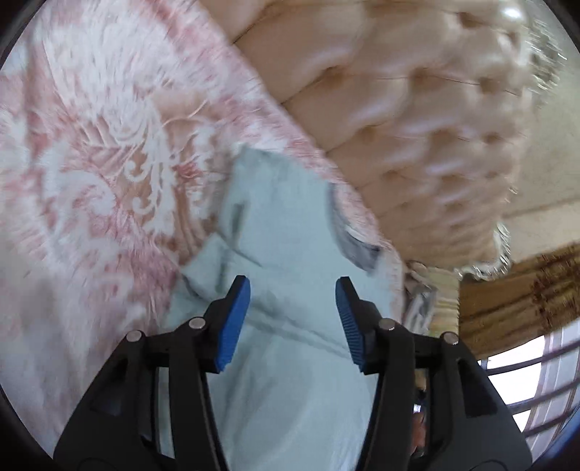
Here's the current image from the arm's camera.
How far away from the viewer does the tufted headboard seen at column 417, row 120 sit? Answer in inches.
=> 12.6 inches
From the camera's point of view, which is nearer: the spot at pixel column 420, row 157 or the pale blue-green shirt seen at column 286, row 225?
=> The pale blue-green shirt seen at column 286, row 225
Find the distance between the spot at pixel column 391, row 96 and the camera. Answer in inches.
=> 11.4 inches
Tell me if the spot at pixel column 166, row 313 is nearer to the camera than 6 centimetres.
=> Nope
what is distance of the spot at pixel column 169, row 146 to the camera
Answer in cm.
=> 13.4 centimetres
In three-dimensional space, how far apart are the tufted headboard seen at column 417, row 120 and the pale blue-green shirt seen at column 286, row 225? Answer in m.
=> 0.325 metres
